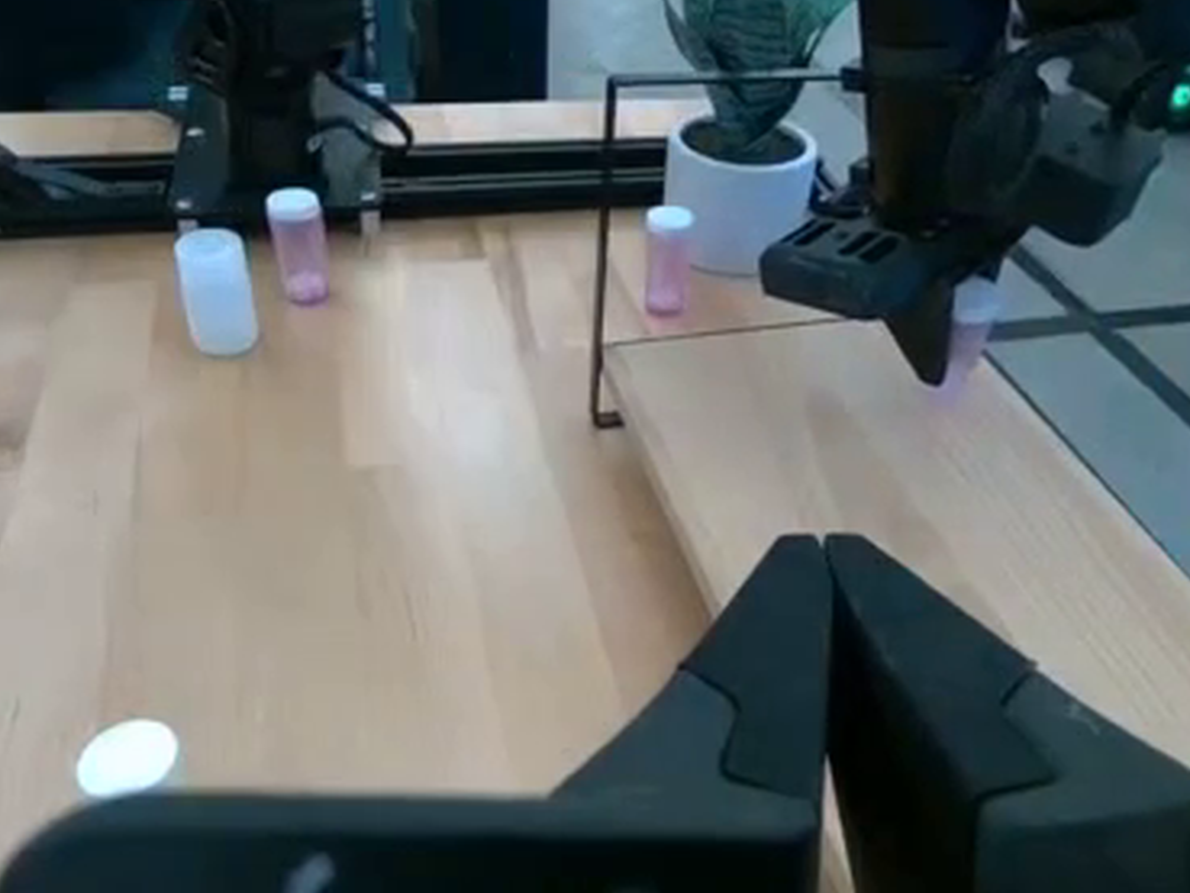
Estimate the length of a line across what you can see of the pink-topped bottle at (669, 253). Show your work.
Physical size ≈ 6.7 cm
Opposite edges: (669, 207), (669, 314)
Size in the image = 314 - 207 = 107 px
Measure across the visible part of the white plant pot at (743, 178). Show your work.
Physical size ≈ 9.2 cm
Opposite edges: (730, 275), (744, 131)
Size in the image = sqrt((744 - 730)^2 + (275 - 131)^2) = 145 px
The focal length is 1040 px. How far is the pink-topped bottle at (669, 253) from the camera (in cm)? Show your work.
Depth = focal length * physical size / size in the image = 1040 * 6.7 / 107 = 65.1 cm
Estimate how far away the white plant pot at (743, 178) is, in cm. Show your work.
Depth = focal length * physical size / size in the image = 1040 * 9.2 / 145 = 66.0 cm
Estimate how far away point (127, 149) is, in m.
0.733
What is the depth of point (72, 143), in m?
0.733
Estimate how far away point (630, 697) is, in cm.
40.9
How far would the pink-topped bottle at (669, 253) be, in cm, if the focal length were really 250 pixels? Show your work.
Depth = focal length * physical size / size in the image = 250 * 6.7 / 107 = 15.7 cm
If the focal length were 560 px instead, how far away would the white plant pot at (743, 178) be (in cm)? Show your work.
Depth = focal length * physical size / size in the image = 560 * 9.2 / 145 = 35.5 cm
